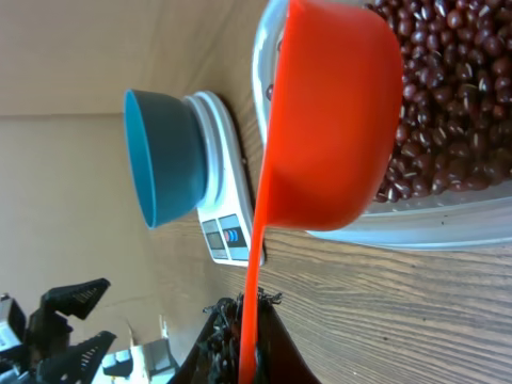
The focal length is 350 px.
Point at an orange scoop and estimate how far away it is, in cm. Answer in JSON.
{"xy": [335, 110], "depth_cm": 8.7}
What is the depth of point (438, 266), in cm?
18.8
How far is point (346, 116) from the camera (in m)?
0.088
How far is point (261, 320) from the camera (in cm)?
7.7
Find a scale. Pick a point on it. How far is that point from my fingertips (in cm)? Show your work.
Where the fingertips would meet: at (252, 317), depth ~ 9.5 cm
Scale: at (224, 207), depth ~ 40.7 cm
Ahead = object depth - fingertip depth = 40.7 - 9.5 = 31.2 cm
Right of the fingertips ~ -3.3 cm
Down from the fingertips ~ -1.5 cm
Straight-line distance = sqrt(ahead**2 + right**2 + down**2) = sqrt(31.2**2 + (-3.3)**2 + (-1.5)**2) = 31.4 cm
